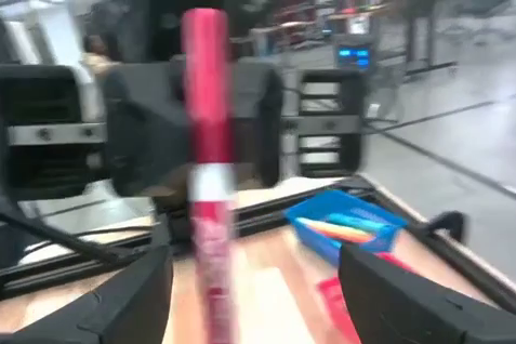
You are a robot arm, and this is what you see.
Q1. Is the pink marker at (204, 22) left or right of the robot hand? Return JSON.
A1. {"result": "left"}

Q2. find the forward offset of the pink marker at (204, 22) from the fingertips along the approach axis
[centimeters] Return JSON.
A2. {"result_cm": 2.7}

